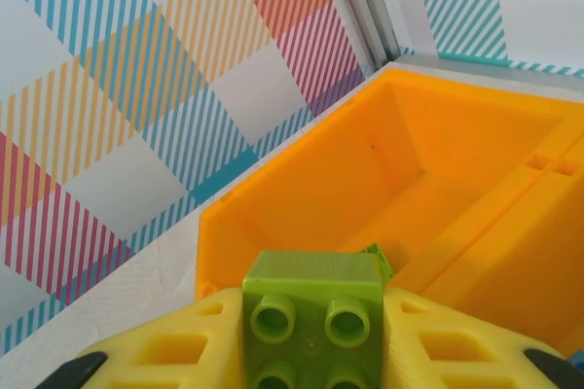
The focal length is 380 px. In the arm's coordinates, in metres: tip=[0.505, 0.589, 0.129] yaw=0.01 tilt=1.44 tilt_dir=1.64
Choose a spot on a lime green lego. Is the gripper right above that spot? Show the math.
Lime green lego: at (311, 317)
Where the gripper would land: (313, 310)
Offset right in the image ~ 0.001 m
Offset up in the image ~ -0.005 m
Image right, in the arm's axes = (cos(yaw), sin(yaw)) = (cos(0.01), sin(0.01)) = (1.000, 0.010)
Image up, in the arm's axes = (-sin(yaw), cos(yaw)) = (-0.010, 1.000)
Move = offset right * image right + offset up * image up = 0.001 * (1.000, 0.010) + (-0.005) * (-0.010, 1.000) = (0.001, -0.005) m
New position = tip + move = (0.505, 0.589) + (0.001, -0.005) = (0.506, 0.584) m
Distance to move = sqrt(0.001**2 + (-0.005)**2) = 0.005 m
Lined up (within 0.02 m)? 0.005 < 0.02, so yes
